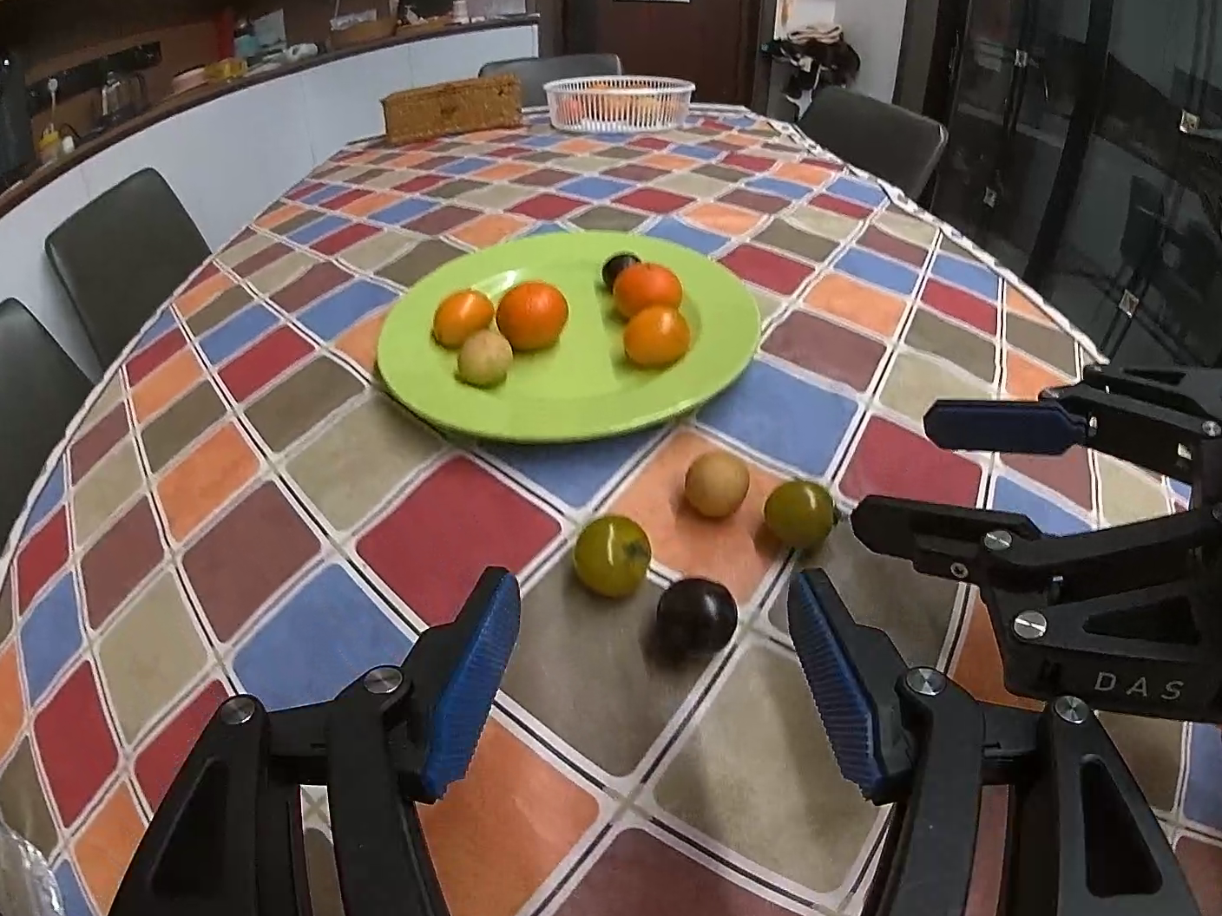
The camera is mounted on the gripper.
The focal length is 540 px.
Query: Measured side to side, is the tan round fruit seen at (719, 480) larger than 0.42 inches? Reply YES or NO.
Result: YES
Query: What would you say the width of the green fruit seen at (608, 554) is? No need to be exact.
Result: 1 inch
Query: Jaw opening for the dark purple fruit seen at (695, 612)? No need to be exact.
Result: 1 inch
